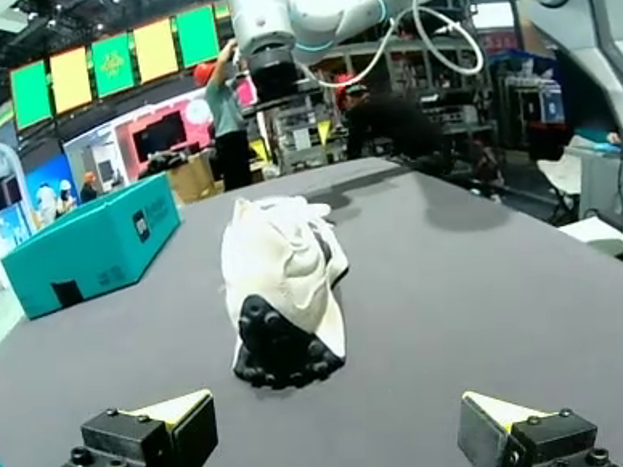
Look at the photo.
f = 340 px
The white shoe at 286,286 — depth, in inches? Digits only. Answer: 8.7
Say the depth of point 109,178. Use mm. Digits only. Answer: 4861
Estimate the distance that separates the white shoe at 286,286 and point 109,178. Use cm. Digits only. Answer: 579.2
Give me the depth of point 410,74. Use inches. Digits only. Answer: 100.8
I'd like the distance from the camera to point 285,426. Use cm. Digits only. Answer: 20.0
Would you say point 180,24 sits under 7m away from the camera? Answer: Yes
